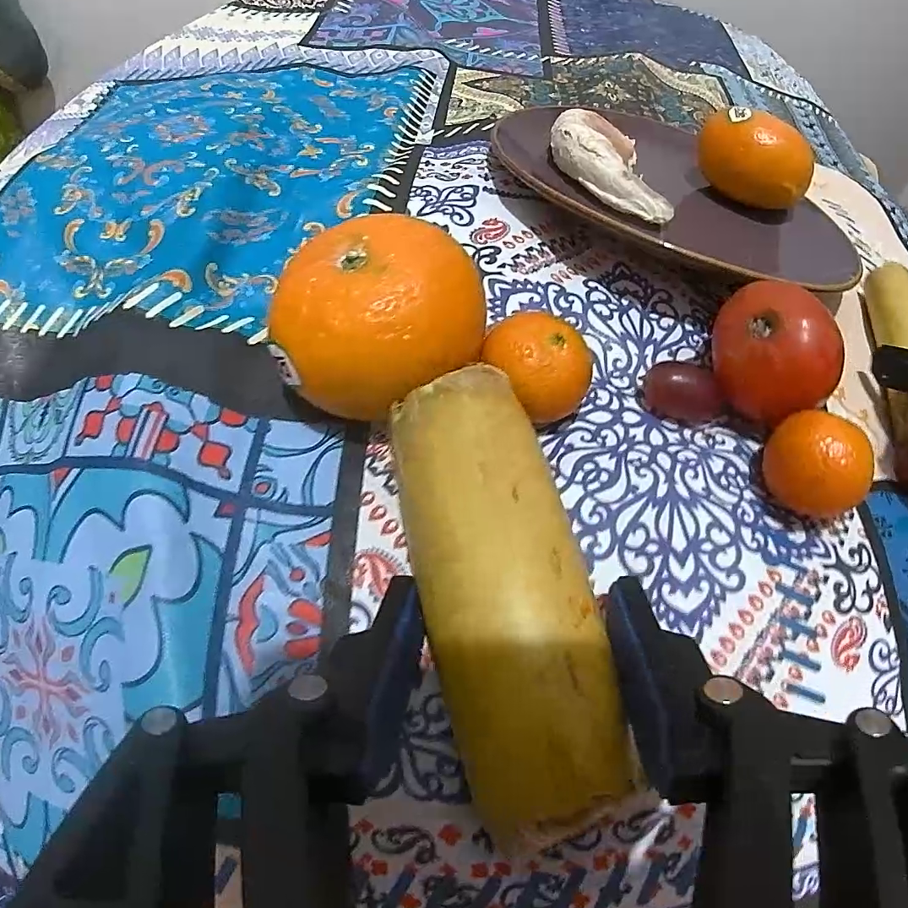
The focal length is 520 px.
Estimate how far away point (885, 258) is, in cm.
25.9
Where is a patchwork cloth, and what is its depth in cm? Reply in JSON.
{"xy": [180, 185], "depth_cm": 16.5}
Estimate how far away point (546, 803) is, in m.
0.079
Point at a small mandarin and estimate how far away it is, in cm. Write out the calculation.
Position in the image: (539, 367)
Edge pixels: (507, 317), (579, 406)
Apparent size = √((579 − 507)² + (406 − 317)²) = 114 px
Actual size ≈ 3.3 cm
Depth = focal length × actual size ÷ apparent size = 520 × 3.3 ÷ 114 = 15.1 cm
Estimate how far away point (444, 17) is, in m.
0.328
